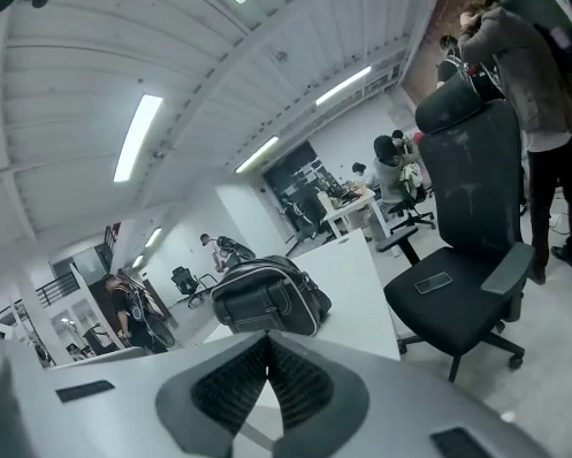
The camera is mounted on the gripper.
Compared with the point at <162, 197>, is the point at <196, 138> closer to the camera? Answer: yep
how far is the point at <188, 210> from the point at <219, 211> in real life Answer: 3.5 ft
Distance to the point at <221, 207> exceeds distance to the point at <368, 259> by how much? Answer: 10.3 ft
i need the depth for the point at <191, 221> Answer: 13.5 ft
I'd like the distance from the camera to the point at <219, 211>. Answer: 12.1 ft
Is the gap between the camera and the point at <188, 210> smaller than 20 ft? Answer: yep
